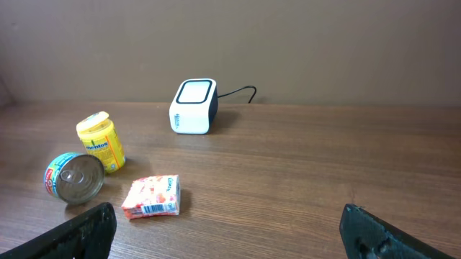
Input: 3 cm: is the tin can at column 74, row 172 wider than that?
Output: Yes.
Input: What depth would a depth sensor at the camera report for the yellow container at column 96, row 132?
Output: Approx. 38 cm.
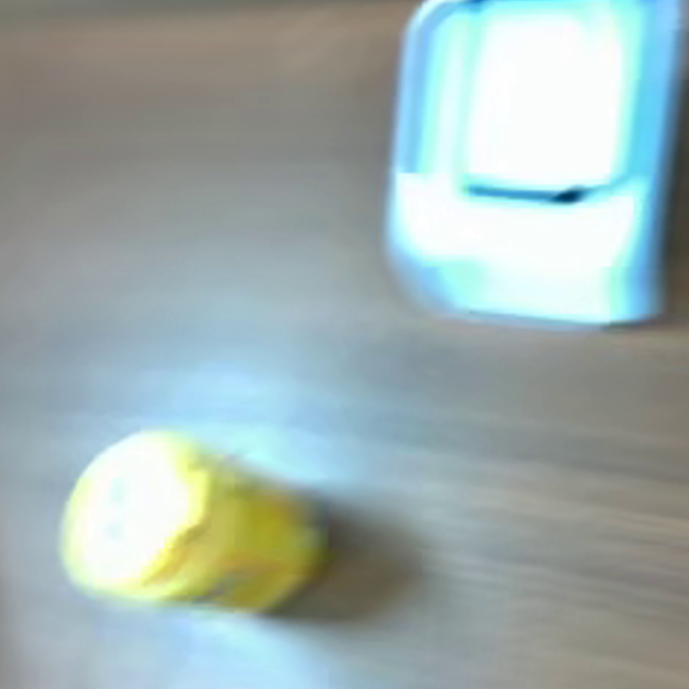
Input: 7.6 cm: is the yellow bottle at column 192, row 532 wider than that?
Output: No.
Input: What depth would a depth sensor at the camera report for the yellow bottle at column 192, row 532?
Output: Approx. 33 cm.
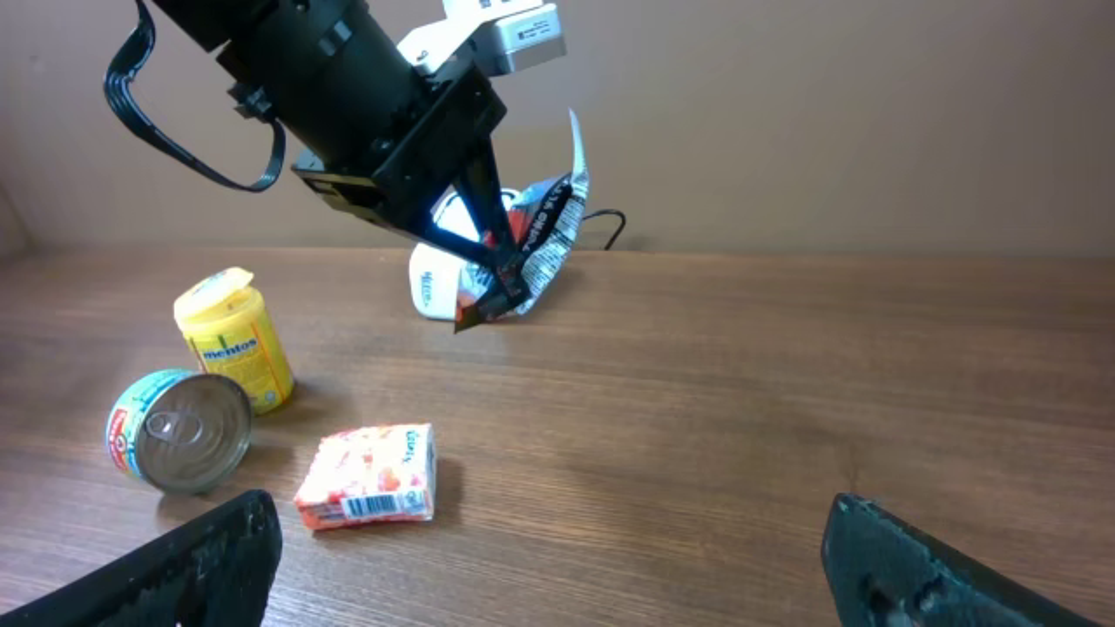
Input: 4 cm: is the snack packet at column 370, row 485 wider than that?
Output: Yes.
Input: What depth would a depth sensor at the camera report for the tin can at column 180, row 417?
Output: Approx. 34 cm.
